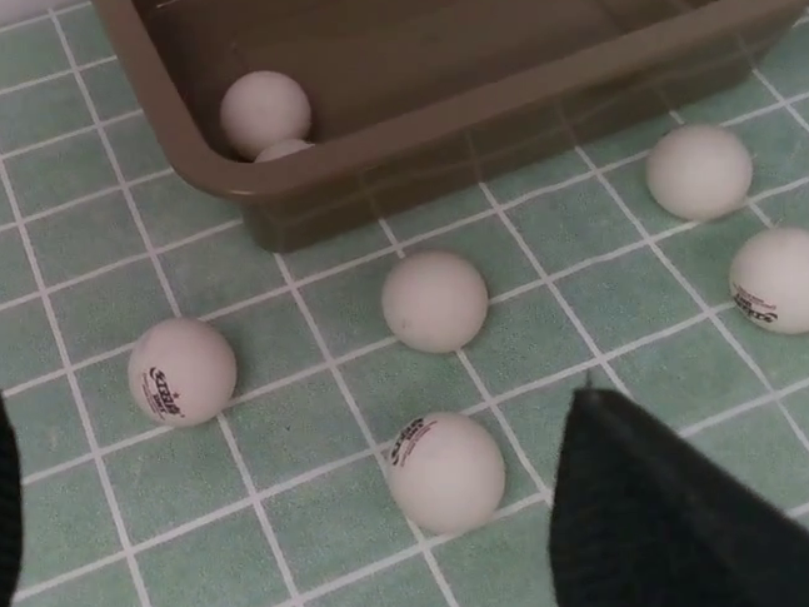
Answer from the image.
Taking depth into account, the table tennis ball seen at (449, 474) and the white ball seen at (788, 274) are 0.15 meters apart.
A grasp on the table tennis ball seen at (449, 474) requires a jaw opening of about 0.04 meters.
